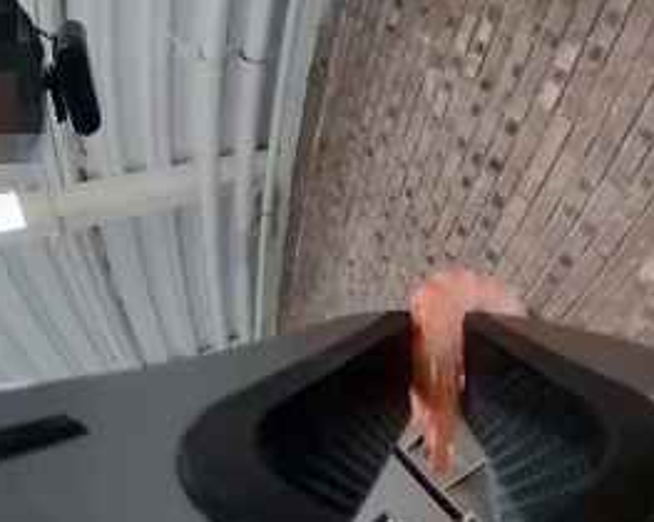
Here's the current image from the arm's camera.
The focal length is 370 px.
Operator: distance the pink shrimp at (443, 359) and the point at (568, 436)
Robot: approx. 4.6 centimeters
Operator: Given the pink shrimp at (443, 359) and the point at (568, 436), return the one closer to the camera.
Robot: the point at (568, 436)
Operator: Tell me how far into the scene the point at (212, 108) sits, measured from the camera.
Robot: approx. 144.7 centimeters
Operator: What's the camera's distance to the point at (100, 339)?
Robot: approx. 272.2 centimeters
Operator: Please compare the point at (150, 234) and the point at (331, 36) and say which is nearer to the camera.
Robot: the point at (331, 36)
Operator: How far does the camera sit from the point at (508, 438)?
Robot: approx. 9.6 centimeters
Operator: What's the distance from my viewpoint to the point at (525, 274)?
Robot: approx. 94.6 centimeters
